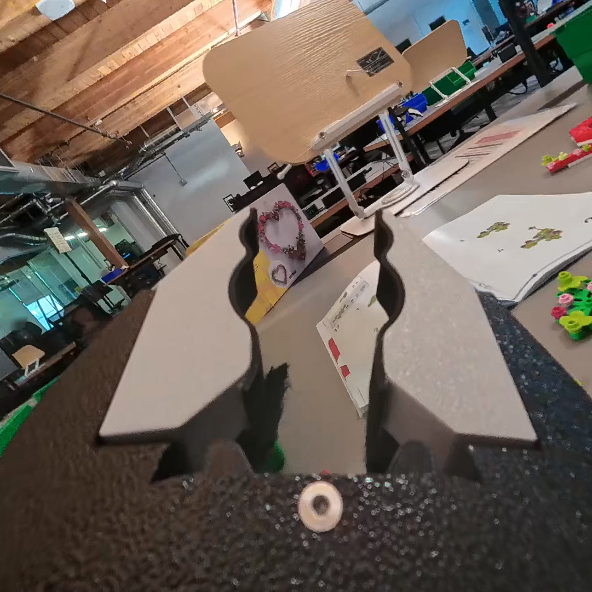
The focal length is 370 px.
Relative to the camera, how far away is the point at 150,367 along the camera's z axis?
0.253ft

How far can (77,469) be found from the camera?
63mm

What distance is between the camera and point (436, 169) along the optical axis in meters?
0.64

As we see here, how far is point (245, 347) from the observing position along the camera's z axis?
0.08 m

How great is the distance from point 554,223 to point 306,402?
0.791 feet

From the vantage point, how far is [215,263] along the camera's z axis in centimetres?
10.3

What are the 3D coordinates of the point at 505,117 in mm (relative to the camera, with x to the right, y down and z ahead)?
(421, -359, 681)

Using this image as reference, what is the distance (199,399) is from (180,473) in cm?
1.3

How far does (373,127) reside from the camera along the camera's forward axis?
10.231 feet

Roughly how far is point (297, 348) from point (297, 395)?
0.08 m

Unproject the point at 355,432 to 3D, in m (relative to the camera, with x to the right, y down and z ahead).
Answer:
(0.038, 0.081, 0.238)

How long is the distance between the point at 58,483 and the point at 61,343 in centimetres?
497.5

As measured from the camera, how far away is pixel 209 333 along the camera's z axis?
3.28 inches

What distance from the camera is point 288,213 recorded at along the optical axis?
2.070 ft

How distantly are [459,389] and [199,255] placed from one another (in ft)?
0.24

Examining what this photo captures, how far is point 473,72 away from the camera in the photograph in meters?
2.02

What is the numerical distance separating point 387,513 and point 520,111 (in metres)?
0.82

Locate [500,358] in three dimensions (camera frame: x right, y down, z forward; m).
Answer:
(0.042, 0.012, 0.076)
